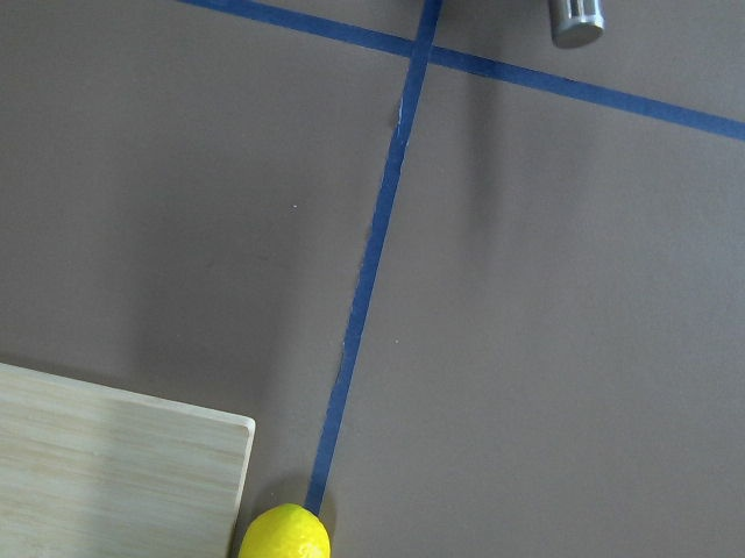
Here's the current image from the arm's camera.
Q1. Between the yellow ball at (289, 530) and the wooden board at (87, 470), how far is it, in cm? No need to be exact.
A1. 13 cm

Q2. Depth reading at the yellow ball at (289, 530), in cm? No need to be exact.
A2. 31 cm

